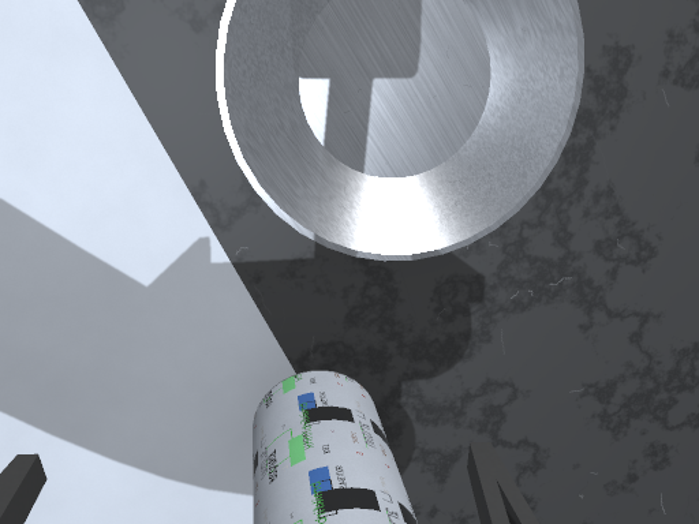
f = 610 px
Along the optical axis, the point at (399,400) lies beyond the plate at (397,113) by 5.2cm.
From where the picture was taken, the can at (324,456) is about 24.3cm away.
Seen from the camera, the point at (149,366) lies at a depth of 30.1cm.
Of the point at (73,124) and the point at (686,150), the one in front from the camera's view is the point at (73,124).
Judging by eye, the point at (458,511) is 35.9cm from the camera.
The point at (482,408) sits 33.9cm from the camera.
